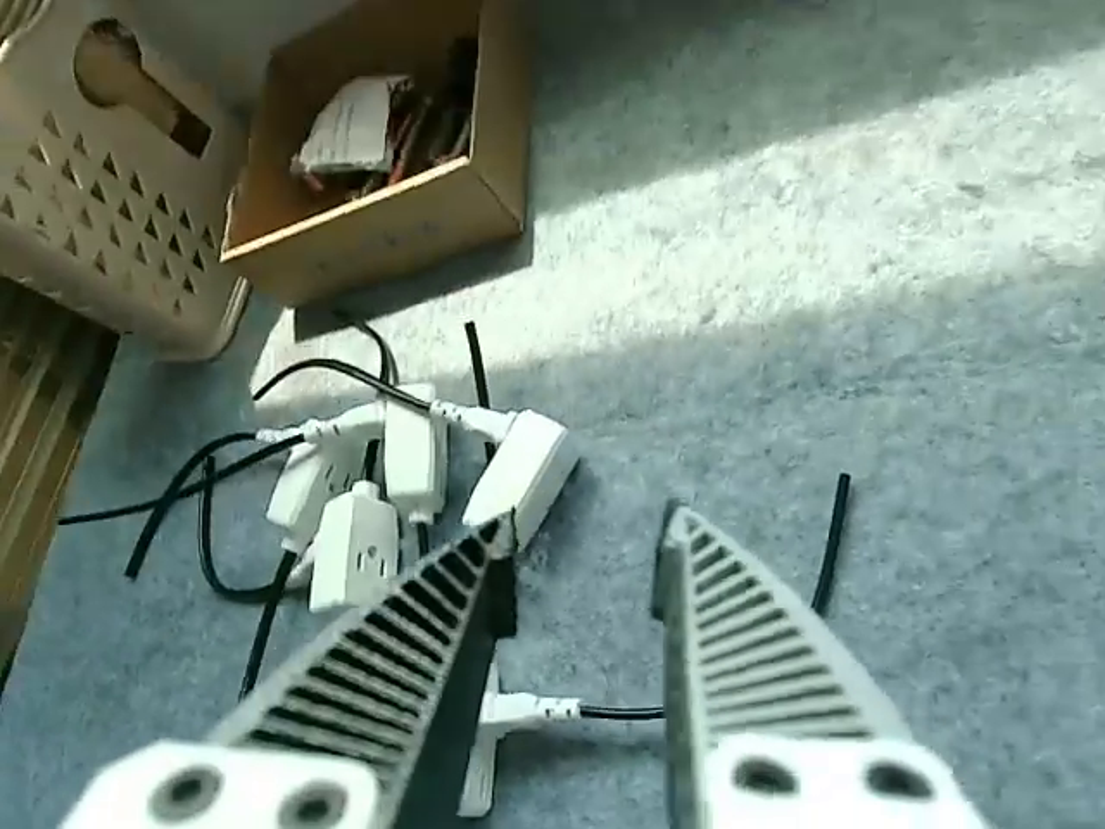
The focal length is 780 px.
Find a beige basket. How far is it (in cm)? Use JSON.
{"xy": [113, 211], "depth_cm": 39.4}
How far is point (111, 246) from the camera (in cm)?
39.2
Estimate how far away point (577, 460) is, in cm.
30.2
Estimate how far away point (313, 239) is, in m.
0.367
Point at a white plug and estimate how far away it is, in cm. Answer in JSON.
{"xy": [354, 544], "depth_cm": 30.6}
